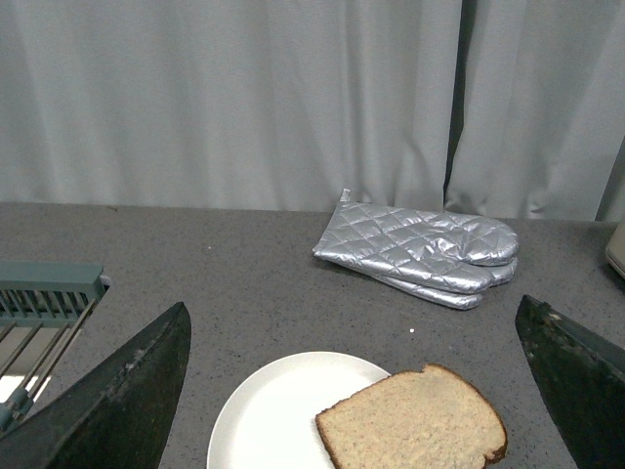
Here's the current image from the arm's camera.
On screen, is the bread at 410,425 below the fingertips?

yes

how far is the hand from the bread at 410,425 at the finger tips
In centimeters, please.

26.7

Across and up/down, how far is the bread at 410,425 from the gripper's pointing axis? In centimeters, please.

right 7.1, down 22.6

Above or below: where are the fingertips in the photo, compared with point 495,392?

above

